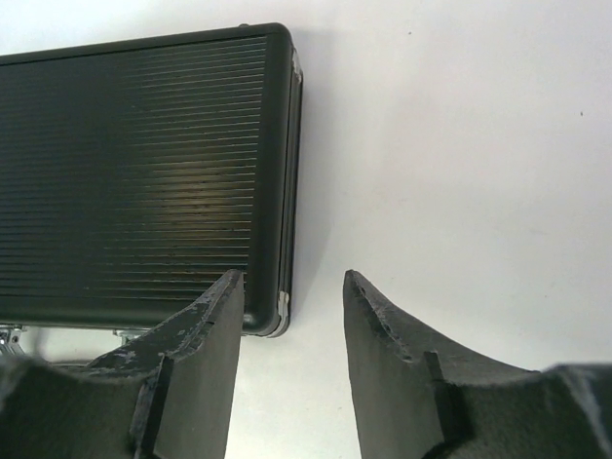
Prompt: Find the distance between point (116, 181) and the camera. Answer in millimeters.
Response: Around 267 millimeters.

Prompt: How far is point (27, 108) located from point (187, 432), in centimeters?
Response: Somewhere around 32.1 centimeters.

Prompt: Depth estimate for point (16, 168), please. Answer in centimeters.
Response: Maybe 28.6 centimeters.

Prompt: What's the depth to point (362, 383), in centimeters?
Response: I'd say 10.3 centimeters.

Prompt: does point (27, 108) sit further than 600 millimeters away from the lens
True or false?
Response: False.

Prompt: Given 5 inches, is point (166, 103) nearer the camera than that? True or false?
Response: False.

